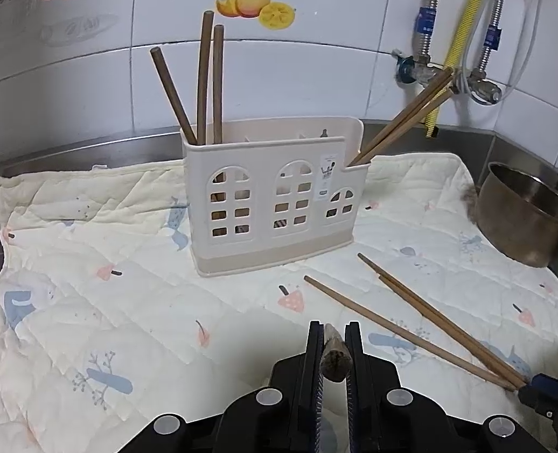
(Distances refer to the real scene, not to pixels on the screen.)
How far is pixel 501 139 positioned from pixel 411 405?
2.135ft

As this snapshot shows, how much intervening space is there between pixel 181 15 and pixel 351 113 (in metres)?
0.28

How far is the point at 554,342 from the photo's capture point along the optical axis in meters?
0.26

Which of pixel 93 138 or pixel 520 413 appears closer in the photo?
pixel 520 413

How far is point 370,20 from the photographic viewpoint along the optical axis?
38.5 cm

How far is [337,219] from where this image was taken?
0.37 metres

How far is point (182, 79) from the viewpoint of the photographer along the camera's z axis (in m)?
0.37

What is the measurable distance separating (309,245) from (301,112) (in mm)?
195

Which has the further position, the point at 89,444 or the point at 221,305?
the point at 221,305

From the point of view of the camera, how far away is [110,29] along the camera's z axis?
299 mm

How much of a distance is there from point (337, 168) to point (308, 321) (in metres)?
0.15

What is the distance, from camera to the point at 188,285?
329mm

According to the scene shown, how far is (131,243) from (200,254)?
0.11 metres

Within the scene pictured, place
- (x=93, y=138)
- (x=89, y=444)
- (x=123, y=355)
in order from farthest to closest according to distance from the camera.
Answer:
(x=93, y=138), (x=123, y=355), (x=89, y=444)

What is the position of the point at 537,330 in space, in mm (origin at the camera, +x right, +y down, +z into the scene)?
(288, 116, 276)

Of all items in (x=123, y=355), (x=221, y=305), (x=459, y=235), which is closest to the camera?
(x=123, y=355)

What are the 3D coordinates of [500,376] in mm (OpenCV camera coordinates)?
(201, 139, 234)

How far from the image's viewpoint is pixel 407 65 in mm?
426

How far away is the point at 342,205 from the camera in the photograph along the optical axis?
1.183 feet

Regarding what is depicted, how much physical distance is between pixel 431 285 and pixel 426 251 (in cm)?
6.5

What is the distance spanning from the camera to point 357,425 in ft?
0.23

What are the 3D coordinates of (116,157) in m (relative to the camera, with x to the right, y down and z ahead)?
(-0.199, -0.084, 0.362)

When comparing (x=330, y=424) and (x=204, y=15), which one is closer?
(x=204, y=15)
